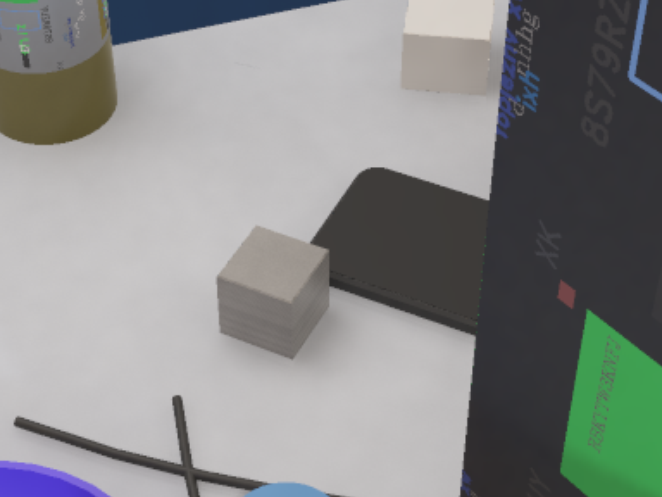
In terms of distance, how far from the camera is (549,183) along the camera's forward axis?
1.103ft

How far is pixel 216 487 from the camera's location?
1.913 ft

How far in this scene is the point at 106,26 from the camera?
0.705 metres

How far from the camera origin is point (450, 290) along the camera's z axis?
64.4 cm

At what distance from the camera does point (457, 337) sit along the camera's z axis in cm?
63.7

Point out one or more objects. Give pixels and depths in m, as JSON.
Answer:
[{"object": "cube", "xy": [273, 292], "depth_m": 0.609}, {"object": "block", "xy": [447, 38], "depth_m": 0.725}]

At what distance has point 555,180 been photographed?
1.095 ft
